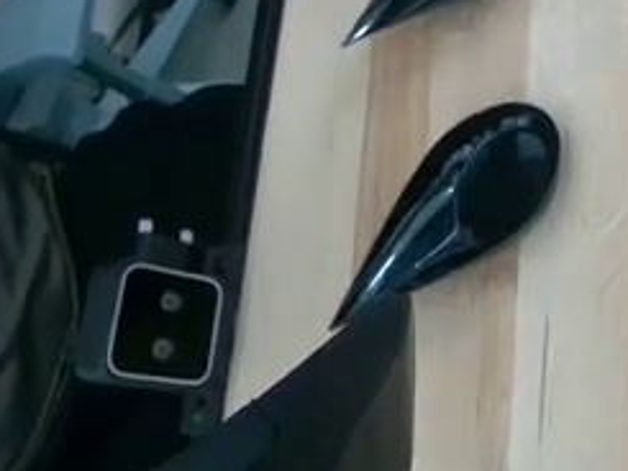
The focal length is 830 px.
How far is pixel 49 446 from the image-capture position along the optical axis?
2.381 feet

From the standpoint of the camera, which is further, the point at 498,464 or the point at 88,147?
the point at 88,147

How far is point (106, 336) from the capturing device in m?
0.328

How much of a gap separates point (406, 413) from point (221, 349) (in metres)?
0.260

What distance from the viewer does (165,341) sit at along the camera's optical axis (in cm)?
33.7

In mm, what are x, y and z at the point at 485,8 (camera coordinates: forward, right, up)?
(299, 63, 83)

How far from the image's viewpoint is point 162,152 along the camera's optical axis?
78.6 centimetres

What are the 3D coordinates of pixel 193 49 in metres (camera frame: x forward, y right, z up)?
(2.082, -0.280, 0.449)

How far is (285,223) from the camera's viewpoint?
1.159ft

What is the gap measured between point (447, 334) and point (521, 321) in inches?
1.16

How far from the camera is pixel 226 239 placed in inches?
14.77

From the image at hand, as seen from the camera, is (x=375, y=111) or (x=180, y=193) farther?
(x=180, y=193)

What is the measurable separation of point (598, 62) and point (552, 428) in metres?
0.115

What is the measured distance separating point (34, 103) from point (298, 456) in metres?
0.849

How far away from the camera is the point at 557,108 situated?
264 mm

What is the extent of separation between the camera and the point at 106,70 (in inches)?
33.71

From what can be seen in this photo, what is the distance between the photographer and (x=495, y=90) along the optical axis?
286mm

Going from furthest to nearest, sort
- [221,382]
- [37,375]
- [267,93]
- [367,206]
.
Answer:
[37,375] → [267,93] → [221,382] → [367,206]

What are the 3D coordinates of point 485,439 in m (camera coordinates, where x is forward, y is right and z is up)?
(0.255, 0.053, -0.063)

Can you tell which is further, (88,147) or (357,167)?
(88,147)

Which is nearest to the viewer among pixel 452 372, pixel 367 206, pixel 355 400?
pixel 355 400

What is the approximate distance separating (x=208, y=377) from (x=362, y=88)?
5.13 inches

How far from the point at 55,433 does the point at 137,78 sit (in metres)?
0.378
